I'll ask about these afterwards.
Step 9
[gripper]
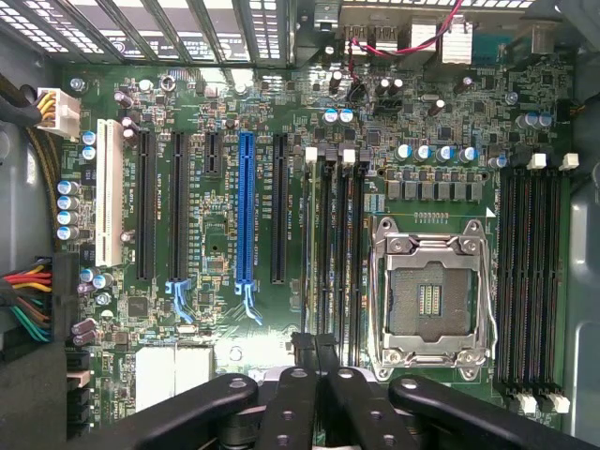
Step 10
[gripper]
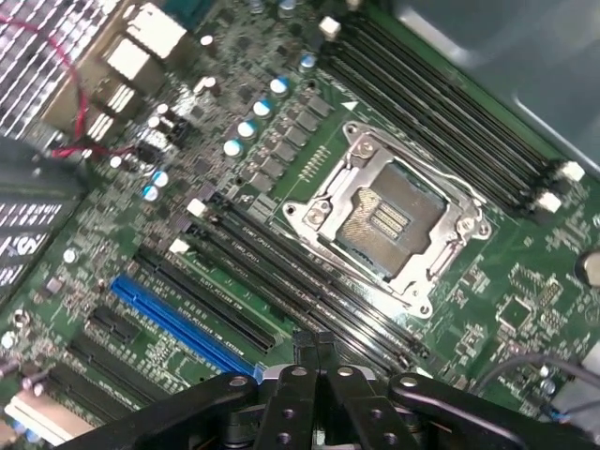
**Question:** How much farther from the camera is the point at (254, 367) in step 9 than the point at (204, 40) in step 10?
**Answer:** 42 millimeters

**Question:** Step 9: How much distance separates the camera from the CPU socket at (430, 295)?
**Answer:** Around 231 millimeters

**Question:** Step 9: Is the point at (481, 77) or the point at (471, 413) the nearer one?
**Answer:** The point at (471, 413)

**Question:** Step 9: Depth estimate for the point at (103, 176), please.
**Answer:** Around 214 millimeters

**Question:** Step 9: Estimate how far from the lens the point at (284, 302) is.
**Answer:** Around 231 millimeters

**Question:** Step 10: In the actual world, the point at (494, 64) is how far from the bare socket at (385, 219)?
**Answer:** Around 98 millimeters

